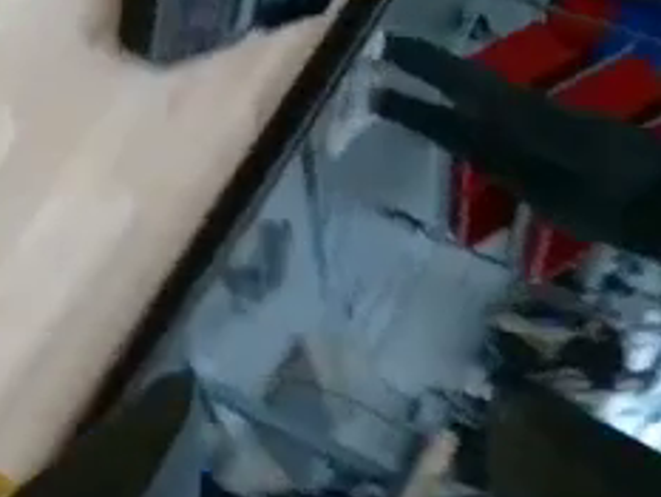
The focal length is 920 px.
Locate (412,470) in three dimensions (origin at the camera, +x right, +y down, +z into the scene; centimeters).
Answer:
(20.4, 56.8, 237.5)

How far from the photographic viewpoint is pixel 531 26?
3245 millimetres

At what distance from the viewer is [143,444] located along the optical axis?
0.273 feet

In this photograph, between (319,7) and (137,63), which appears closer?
(137,63)

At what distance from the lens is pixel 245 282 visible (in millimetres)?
2760

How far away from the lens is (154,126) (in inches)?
17.37

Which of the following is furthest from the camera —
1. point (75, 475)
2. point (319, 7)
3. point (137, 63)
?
point (319, 7)

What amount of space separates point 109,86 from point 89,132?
0.02 meters

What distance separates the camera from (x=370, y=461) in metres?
2.69

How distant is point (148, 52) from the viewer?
38.1 cm

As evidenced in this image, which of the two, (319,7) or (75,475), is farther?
(319,7)

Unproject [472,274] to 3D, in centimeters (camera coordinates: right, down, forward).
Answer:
(73.6, 13.7, 494.4)

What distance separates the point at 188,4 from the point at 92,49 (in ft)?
0.16

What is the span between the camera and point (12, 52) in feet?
1.08

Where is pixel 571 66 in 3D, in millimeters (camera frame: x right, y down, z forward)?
(793, -604, 3135)

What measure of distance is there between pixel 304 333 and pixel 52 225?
10.437ft

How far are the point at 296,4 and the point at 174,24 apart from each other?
0.466ft

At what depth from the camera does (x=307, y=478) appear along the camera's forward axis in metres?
2.83

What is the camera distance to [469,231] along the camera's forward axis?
380.6cm

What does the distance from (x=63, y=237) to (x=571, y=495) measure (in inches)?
13.97

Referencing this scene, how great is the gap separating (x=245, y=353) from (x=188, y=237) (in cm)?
253.4

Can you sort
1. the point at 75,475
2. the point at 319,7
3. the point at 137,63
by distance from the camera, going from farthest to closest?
1. the point at 319,7
2. the point at 137,63
3. the point at 75,475
